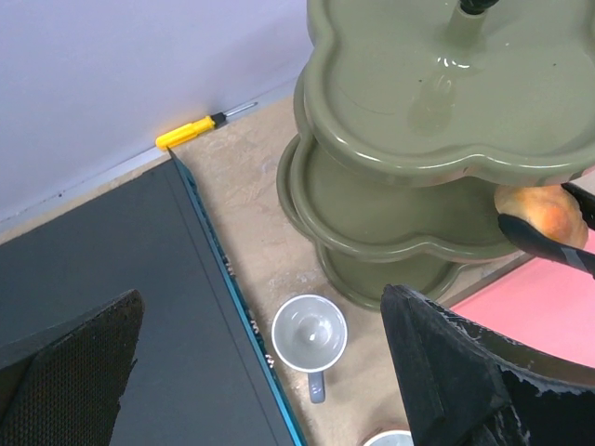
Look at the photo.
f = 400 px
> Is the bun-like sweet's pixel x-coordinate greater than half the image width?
Yes.
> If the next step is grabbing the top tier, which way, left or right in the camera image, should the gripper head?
Right.
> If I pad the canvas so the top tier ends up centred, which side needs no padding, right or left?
Left.
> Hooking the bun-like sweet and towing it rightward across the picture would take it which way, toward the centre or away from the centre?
Away from the centre.
